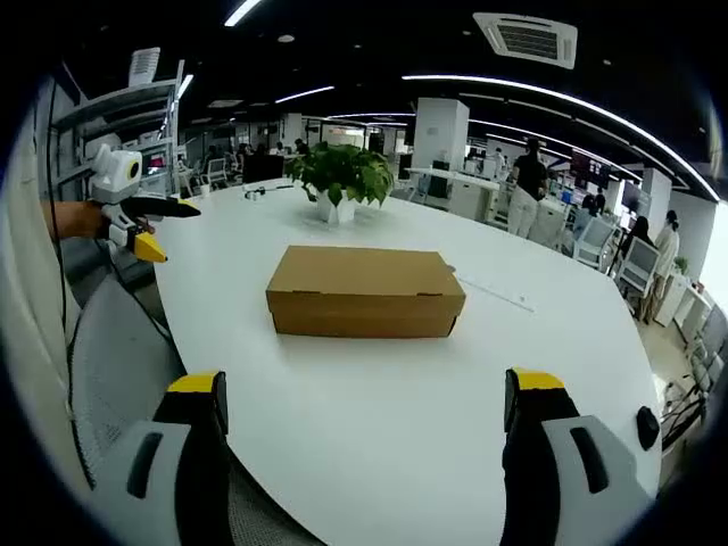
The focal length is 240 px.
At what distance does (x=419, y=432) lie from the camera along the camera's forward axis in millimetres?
236

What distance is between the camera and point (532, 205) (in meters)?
2.130

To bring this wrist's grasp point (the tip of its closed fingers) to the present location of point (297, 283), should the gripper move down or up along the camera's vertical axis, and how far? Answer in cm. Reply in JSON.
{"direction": "up", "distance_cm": 3.4}

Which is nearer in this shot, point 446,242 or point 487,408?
point 487,408

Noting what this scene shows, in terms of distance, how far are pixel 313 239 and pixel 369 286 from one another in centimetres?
41.8

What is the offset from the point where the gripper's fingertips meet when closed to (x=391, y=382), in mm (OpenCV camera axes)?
(25, 101, 176)

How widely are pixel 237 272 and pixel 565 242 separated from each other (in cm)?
287.1

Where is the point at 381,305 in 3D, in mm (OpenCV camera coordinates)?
(23, 51, 340)

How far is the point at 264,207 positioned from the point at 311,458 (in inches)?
41.51

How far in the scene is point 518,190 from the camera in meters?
2.207

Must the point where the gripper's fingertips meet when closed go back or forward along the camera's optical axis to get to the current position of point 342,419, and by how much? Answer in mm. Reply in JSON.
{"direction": "forward", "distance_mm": 123}

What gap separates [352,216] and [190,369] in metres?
0.748

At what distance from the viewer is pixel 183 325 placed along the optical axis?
34.3 cm

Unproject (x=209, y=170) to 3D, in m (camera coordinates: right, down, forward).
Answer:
(-3.210, -2.051, 3.885)

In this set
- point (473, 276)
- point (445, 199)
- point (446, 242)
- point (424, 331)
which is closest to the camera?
point (424, 331)

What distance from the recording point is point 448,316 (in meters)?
0.360

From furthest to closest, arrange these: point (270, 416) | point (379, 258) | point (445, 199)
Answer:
point (445, 199), point (379, 258), point (270, 416)

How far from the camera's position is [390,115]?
5.404 metres

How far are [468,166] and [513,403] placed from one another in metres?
5.970

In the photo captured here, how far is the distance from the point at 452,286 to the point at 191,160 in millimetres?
6990

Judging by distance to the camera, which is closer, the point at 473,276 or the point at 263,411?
the point at 263,411

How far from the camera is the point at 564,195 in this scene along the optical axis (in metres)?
3.445

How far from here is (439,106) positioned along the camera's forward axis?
4491 millimetres

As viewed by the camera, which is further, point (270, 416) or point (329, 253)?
point (329, 253)

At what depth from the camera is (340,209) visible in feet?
2.737

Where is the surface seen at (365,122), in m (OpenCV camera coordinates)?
(0.009, -4.027, 5.691)

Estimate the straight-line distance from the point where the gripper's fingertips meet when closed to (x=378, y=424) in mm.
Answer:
178
